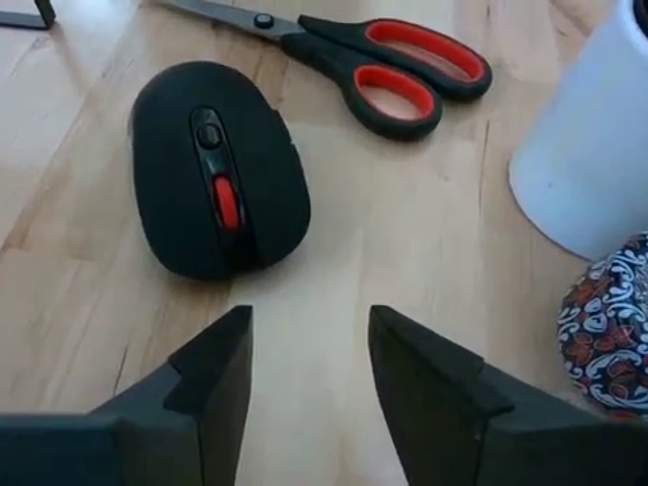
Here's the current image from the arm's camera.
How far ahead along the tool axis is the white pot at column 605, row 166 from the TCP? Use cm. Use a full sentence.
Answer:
To be level with the white pot at column 605, row 166, the gripper must still advance 4.5 cm.
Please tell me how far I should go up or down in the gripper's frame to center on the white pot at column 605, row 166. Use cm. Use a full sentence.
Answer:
For the arm to point straight at the white pot at column 605, row 166, its up/down shift in gripper coordinates is 3.2 cm up.
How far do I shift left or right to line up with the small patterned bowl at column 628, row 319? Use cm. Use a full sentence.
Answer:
To be in line with the small patterned bowl at column 628, row 319, the fingertips should slide 8.5 cm right.
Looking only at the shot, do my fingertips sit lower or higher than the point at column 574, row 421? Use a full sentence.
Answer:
The fingertips are higher in the shot.
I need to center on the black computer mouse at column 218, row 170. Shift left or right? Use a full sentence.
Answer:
Relative to my fingers, the black computer mouse at column 218, row 170 is on my left.
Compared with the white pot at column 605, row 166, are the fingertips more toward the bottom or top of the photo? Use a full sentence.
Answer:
The fingertips are nearer the bottom of the photo than the white pot at column 605, row 166.
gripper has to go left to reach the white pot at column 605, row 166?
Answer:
No.
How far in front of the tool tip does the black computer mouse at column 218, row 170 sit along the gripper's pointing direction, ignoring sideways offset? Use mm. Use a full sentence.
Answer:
In the gripper's forward direction, the gap from the tips to the black computer mouse at column 218, row 170 measures 52 mm.
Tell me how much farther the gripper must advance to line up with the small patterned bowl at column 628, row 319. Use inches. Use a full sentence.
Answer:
The gripper's remaining advance to be level with the small patterned bowl at column 628, row 319 is 0.2 in.
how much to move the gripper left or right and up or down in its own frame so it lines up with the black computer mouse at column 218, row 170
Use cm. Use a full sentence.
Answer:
The alignment correction needed for the black computer mouse at column 218, row 170 in gripper coordinates is 2.8 cm left and 2.9 cm up.
